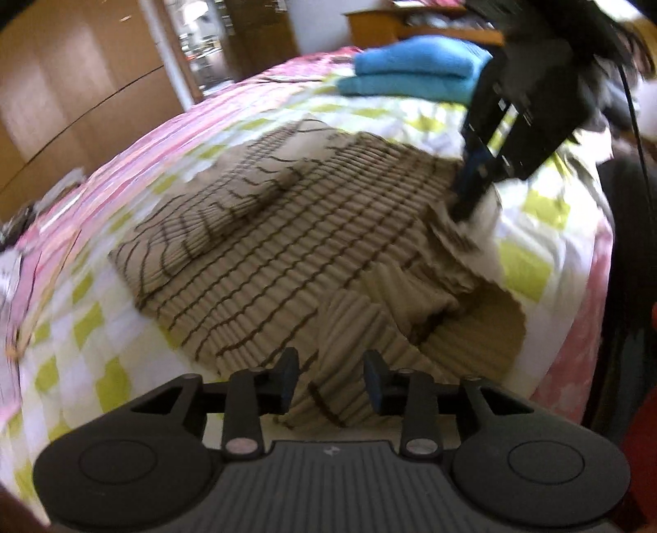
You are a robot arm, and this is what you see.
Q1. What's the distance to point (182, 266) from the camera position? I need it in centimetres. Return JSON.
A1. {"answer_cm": 29.7}

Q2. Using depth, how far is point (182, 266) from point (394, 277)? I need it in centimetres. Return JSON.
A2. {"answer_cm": 21.8}

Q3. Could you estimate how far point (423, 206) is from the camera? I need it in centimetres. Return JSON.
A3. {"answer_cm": 28.6}

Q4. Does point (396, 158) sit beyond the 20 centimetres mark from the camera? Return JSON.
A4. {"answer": true}

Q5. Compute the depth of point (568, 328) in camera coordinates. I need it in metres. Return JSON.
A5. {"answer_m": 0.184}

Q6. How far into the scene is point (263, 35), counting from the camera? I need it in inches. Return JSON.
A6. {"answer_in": 84.9}

